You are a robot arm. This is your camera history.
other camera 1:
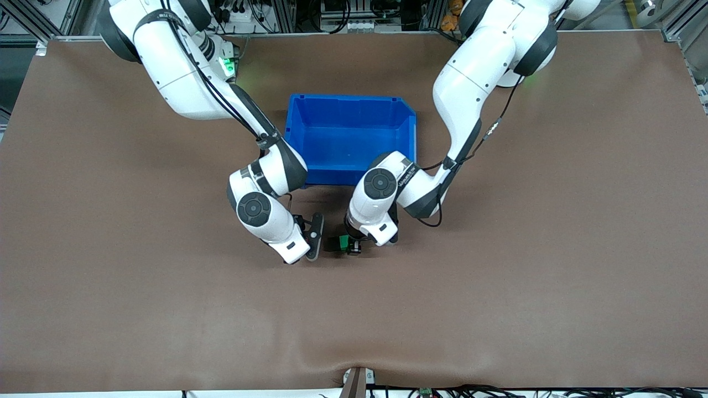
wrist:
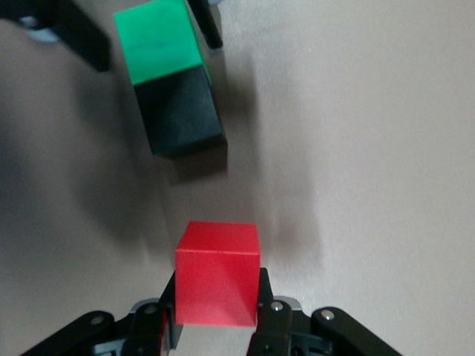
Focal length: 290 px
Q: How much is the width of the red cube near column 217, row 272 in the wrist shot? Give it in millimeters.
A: 35 mm.
